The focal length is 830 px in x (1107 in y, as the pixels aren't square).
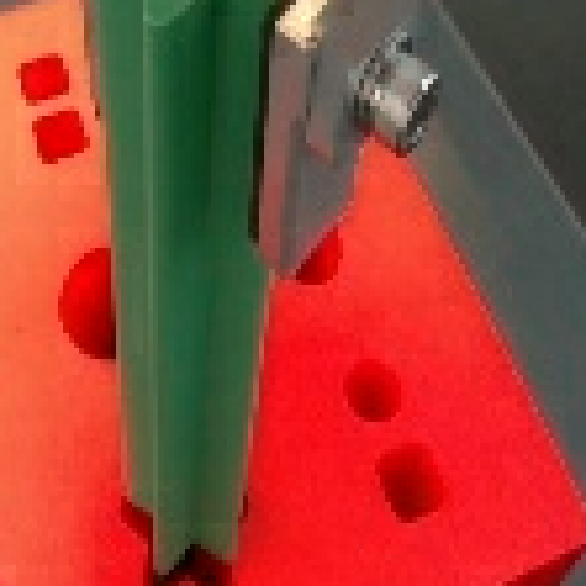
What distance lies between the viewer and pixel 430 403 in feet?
0.882

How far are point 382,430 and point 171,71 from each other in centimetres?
16.0

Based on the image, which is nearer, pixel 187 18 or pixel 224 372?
pixel 187 18

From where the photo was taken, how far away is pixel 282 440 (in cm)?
25.6

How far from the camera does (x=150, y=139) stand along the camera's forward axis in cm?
12.7

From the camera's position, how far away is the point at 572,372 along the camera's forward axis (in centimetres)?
34.3

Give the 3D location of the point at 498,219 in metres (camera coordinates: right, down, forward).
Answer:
(0.088, -0.024, 0.375)

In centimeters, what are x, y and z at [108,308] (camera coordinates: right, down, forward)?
(-6.8, 0.4, 29.7)

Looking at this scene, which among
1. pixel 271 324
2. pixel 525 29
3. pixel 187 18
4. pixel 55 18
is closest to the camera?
pixel 187 18

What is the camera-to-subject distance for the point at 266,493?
24.8 cm

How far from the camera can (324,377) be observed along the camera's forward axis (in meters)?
0.268

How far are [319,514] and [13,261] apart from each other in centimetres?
12.1

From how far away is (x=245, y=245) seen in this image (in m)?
0.153

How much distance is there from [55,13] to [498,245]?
20.1 cm

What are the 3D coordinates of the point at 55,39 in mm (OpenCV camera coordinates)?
(-96, -77, 324)

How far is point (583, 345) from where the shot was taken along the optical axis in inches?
13.76

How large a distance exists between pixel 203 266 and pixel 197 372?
0.028 m

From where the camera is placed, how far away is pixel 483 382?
27.5 centimetres

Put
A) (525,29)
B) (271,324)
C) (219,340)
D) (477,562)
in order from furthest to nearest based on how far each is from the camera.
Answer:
(525,29) → (271,324) → (477,562) → (219,340)

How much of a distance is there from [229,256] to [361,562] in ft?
0.366

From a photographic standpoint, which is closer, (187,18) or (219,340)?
(187,18)

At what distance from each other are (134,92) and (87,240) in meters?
0.151
